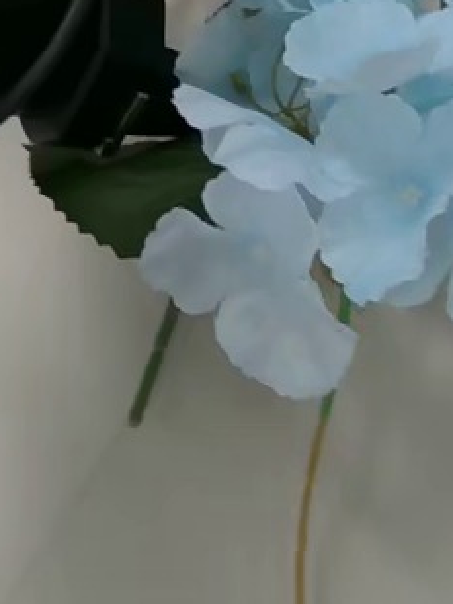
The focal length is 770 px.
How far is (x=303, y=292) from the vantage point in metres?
0.194

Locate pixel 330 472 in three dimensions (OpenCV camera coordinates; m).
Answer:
(0.036, 0.058, 0.284)

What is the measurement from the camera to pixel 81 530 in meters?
0.352

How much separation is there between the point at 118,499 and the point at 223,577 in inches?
2.35

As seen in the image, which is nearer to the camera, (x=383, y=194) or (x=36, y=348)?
(x=383, y=194)

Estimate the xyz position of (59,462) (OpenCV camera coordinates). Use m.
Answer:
(-0.077, 0.072, 0.363)

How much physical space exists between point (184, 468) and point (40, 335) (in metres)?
0.107

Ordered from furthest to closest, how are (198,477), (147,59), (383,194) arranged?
1. (198,477)
2. (147,59)
3. (383,194)

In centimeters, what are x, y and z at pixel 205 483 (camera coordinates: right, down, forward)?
(-0.9, 7.0, 31.5)

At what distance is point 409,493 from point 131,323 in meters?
0.137

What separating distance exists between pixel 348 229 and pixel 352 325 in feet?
0.367

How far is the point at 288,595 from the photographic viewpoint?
0.290 m

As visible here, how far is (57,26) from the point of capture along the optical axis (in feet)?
0.718

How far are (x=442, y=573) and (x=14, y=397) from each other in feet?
0.711

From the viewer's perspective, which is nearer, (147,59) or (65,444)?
(147,59)

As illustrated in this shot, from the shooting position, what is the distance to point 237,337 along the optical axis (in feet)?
0.672

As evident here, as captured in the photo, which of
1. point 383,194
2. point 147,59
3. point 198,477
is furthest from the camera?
point 198,477

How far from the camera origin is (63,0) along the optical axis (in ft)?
0.713

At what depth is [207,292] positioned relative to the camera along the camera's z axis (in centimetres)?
20.7

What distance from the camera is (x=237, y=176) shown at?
183 millimetres

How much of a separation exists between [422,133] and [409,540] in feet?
0.491

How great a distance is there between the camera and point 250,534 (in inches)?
11.85

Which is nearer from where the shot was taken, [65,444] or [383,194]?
[383,194]
